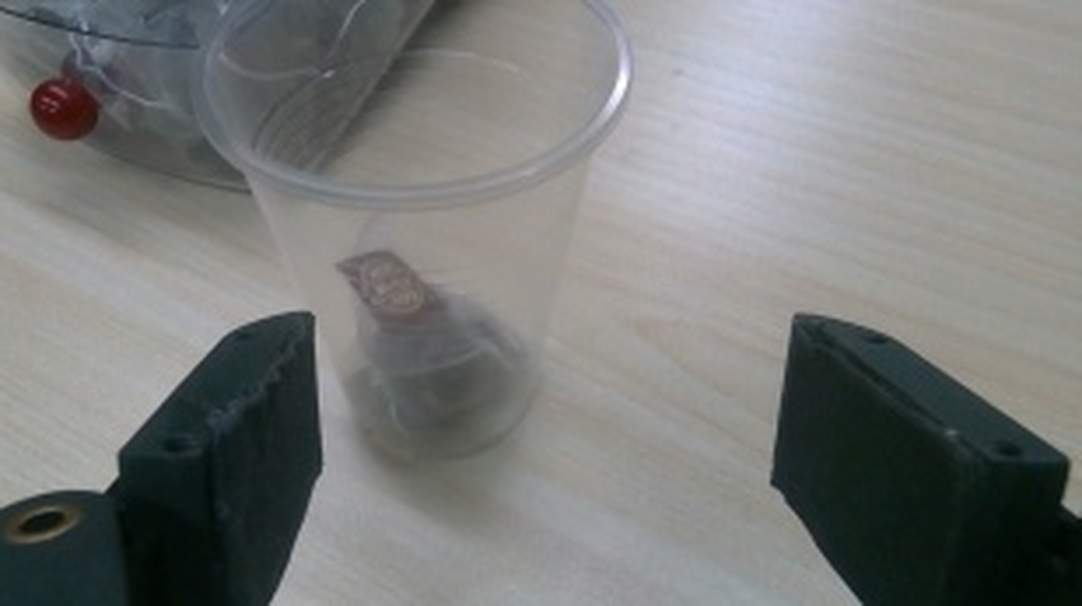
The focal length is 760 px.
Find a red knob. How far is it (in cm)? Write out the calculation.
Pixel: (64, 106)
Endpoints: (63, 78), (63, 138)
Apparent span = 138 - 78 = 60 px
Physical span ≈ 1.7 cm
Distance = focal length * physical span / apparent span = 760 * 1.7 / 60 = 21.5 cm
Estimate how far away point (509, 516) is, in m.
0.174
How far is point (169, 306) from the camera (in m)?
0.211
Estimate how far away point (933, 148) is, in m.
0.252
